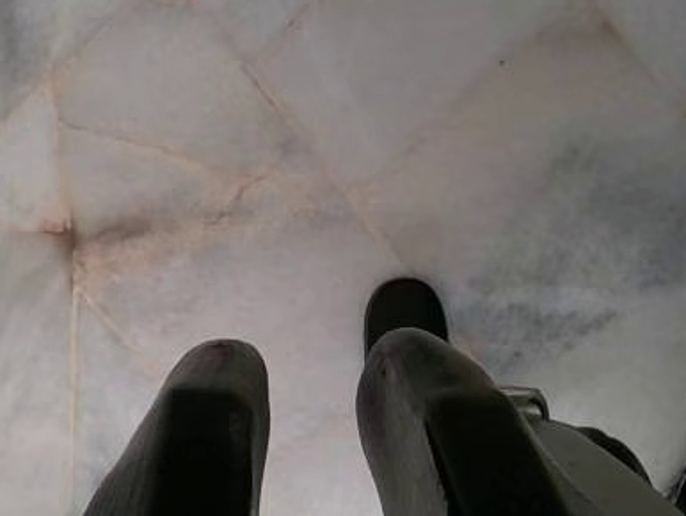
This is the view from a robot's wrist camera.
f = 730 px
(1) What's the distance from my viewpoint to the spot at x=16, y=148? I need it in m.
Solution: 0.65 m
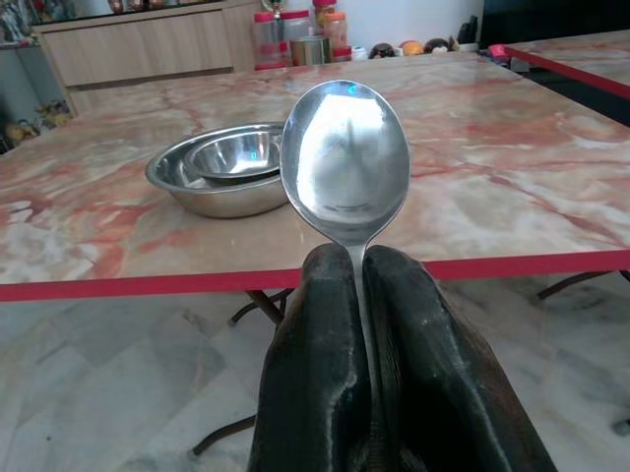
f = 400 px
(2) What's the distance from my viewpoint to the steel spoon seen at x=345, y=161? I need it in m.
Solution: 0.13 m
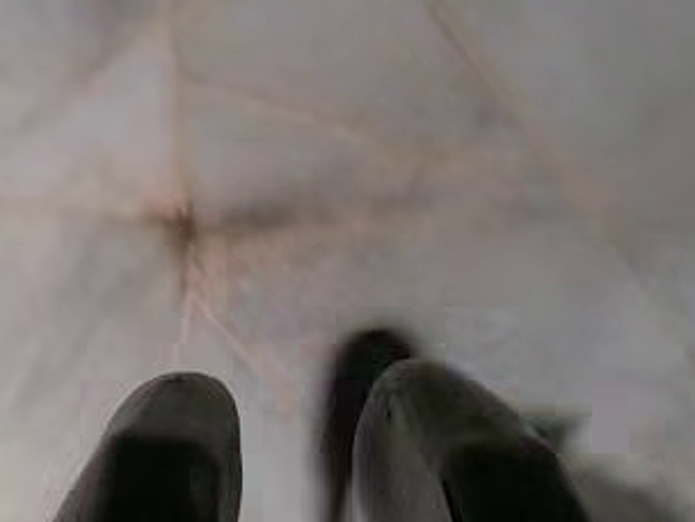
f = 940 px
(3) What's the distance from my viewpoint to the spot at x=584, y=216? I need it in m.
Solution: 0.65 m
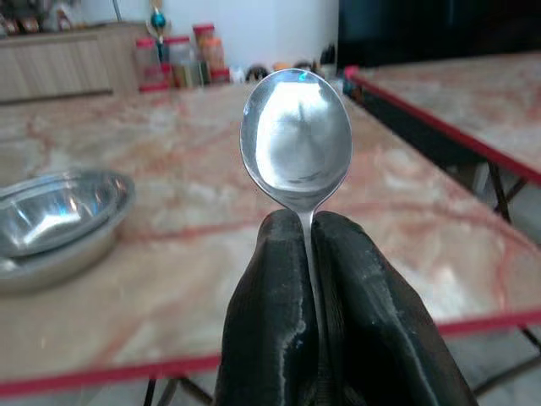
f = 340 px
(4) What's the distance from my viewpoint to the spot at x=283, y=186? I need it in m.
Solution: 0.12 m
